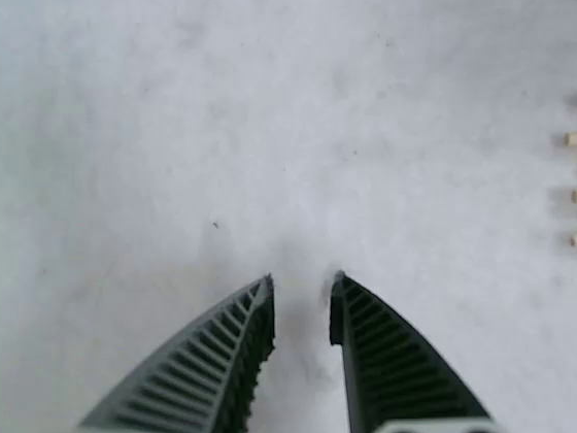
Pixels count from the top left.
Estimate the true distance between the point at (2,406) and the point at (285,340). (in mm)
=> Around 95 mm, point to point.
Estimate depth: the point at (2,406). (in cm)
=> Its depth is about 15.2 cm.
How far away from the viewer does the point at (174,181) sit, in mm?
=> Its depth is about 150 mm.
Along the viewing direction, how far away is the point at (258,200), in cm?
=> 14.4 cm, roughly.
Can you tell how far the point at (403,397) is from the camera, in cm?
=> That's 8.2 cm.
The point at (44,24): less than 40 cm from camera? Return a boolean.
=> true
